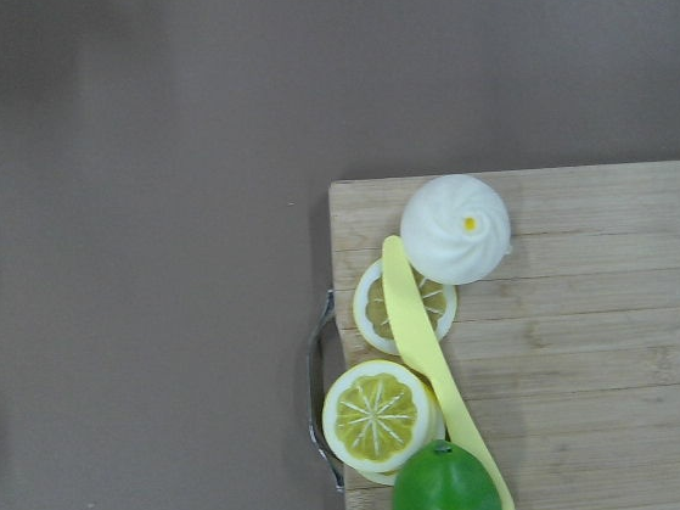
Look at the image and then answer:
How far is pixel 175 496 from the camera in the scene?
328 millimetres

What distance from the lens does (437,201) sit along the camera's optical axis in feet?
0.964

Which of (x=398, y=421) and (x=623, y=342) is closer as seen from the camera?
(x=398, y=421)

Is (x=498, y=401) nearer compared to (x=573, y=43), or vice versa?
(x=498, y=401)

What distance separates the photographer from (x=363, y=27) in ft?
1.145

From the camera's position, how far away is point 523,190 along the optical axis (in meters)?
0.332

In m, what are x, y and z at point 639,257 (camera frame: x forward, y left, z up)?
(0.333, -0.177, -0.001)

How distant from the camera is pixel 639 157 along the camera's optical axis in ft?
1.150

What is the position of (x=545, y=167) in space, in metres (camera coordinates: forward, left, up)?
(0.347, -0.126, 0.054)

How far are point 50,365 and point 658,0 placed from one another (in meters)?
0.435

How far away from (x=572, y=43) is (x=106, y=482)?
386 mm

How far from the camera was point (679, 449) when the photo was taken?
1.073 ft

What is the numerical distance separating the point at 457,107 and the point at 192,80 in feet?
0.531

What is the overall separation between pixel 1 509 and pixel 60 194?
0.606 ft

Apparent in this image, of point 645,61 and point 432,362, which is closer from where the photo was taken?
point 432,362

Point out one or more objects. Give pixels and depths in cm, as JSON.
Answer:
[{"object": "yellow knife", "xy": [425, 366], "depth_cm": 31.3}, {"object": "bun", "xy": [455, 228], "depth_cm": 28.8}]

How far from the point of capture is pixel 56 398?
329 millimetres

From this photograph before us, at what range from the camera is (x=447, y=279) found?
0.301 meters
